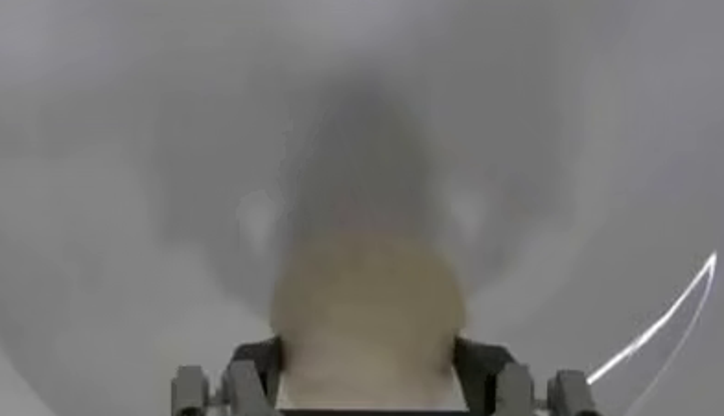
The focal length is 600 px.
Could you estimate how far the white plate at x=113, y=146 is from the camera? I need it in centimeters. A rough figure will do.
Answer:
23
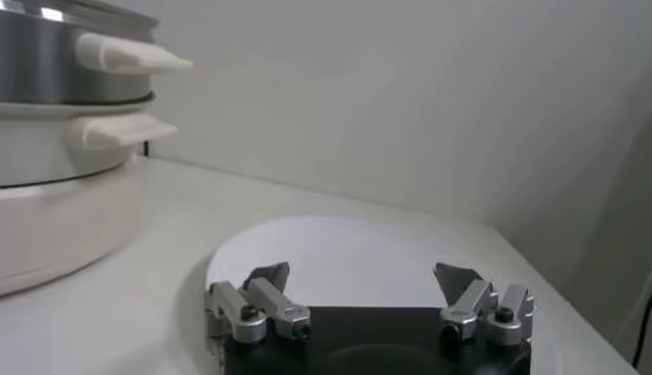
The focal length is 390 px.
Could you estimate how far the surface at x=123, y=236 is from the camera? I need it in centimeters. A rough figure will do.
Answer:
39
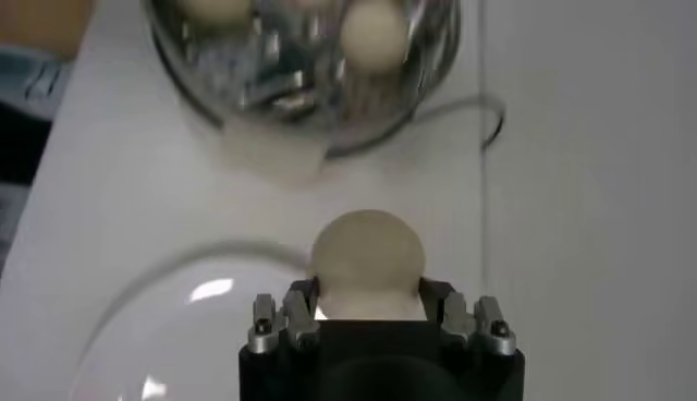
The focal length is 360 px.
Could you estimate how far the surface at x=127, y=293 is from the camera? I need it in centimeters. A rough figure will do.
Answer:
41
